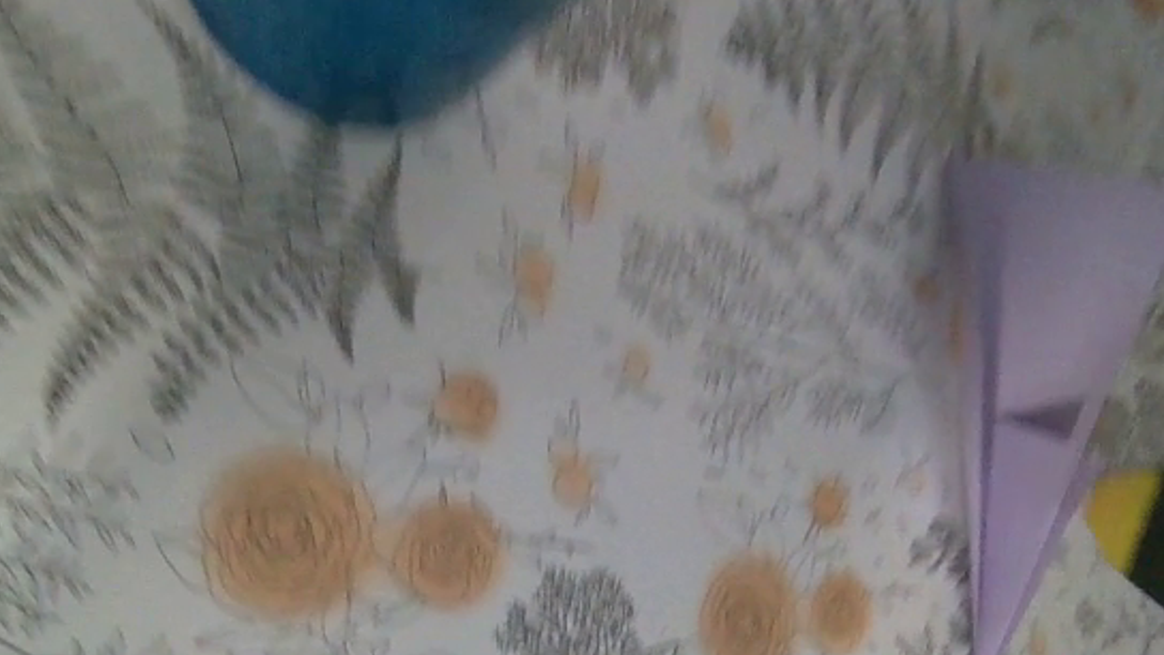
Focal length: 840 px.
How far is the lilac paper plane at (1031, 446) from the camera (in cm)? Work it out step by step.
Real size ≈ 18.3 cm
Edges: (1004, 646), (1069, 175)
Size in pixels = √((1069 − 1004)² + (646 − 175)²) = 475 px
Depth = focal length × real size ÷ size in pixels = 840 × 18.3 ÷ 475 = 32.4 cm
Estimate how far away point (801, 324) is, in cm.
29.0
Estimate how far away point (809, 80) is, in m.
0.305
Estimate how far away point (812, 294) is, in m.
0.294
